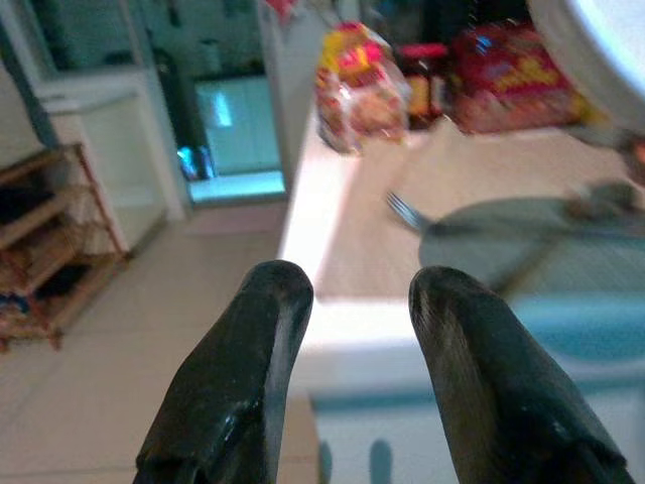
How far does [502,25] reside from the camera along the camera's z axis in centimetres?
49.7

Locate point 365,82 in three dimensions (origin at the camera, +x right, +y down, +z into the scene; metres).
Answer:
(0.047, -0.192, 0.492)

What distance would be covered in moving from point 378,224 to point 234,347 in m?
0.262

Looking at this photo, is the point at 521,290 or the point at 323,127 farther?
the point at 323,127

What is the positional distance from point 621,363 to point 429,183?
8.62 inches

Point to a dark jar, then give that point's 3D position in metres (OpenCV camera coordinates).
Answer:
[413, 82], at (0.118, -0.215, 0.552)

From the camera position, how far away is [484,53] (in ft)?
1.617

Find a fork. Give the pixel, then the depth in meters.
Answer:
(403, 211), 0.323 meters

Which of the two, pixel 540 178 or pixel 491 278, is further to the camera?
pixel 540 178

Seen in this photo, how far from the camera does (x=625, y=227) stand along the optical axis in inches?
10.70

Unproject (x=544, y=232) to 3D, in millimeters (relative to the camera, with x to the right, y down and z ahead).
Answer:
(149, -6, 277)

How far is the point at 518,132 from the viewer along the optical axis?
1.673 ft

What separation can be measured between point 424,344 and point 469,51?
0.499m

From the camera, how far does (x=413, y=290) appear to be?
0.343 ft

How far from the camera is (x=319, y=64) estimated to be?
1.858 ft

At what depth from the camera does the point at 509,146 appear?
46.1 centimetres

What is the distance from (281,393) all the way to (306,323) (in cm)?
2.9

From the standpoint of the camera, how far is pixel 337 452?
27.2cm
